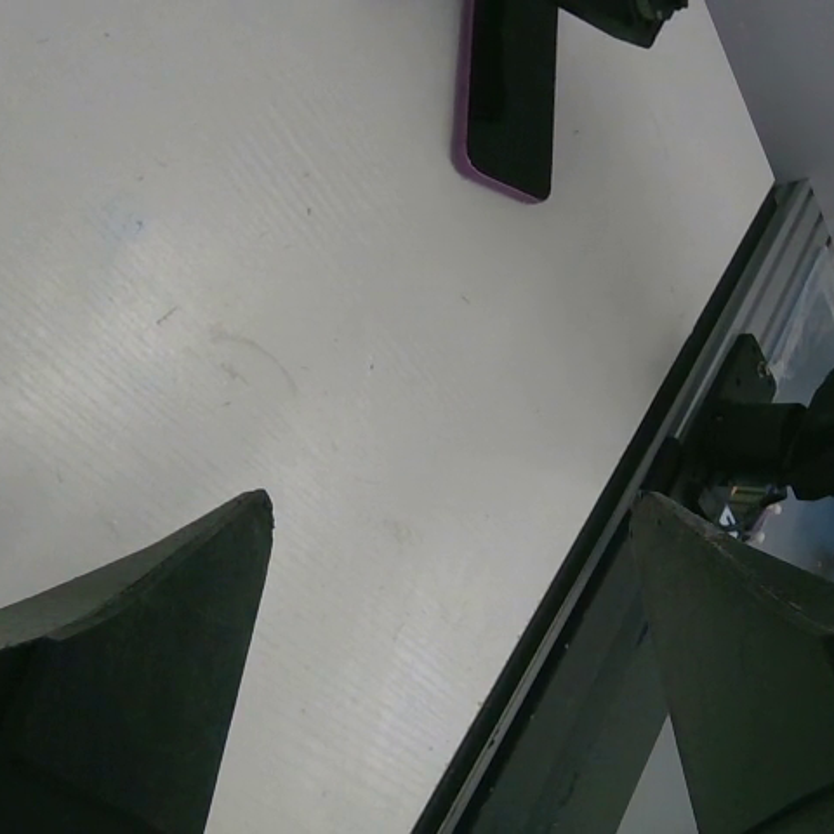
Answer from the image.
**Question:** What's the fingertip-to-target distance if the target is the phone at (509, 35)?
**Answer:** 0.346m from the fingertips.

